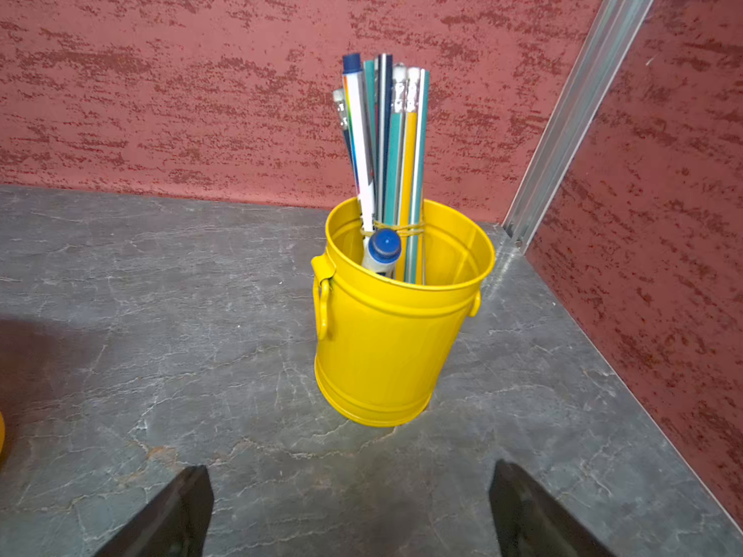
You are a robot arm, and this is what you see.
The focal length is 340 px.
how far to the banded pens near column 386, row 131 from gripper tips in each direction
Give it in centimeters. Tell me briefly.
The fingertips need to go 1.9 centimetres right, 8.0 centimetres up and 13.1 centimetres forward.

How far should you strafe to line up with the pen cup near column 393, row 343 (centimeters)? Tell me briefly.
2.3 centimetres right, approximately.

What is the projected distance from the fingertips to the pen cup near column 393, row 343 along the approach direction (centimeters)? Tell me briefly.
8.6 centimetres from the fingertips.

